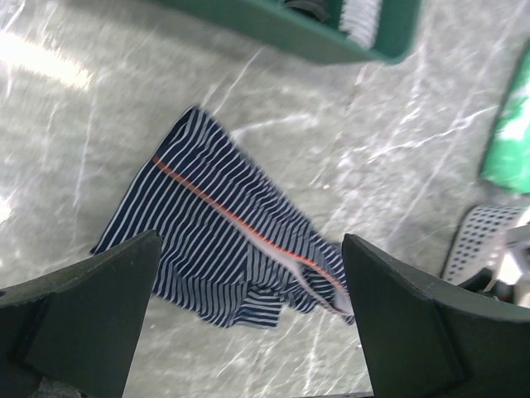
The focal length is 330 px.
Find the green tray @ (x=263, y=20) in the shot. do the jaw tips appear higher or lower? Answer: Lower.
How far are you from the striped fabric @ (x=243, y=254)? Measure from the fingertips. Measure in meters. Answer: 0.143 meters.
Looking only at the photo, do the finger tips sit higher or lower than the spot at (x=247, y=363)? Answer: Higher.
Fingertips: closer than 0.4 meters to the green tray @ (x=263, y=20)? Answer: Yes.
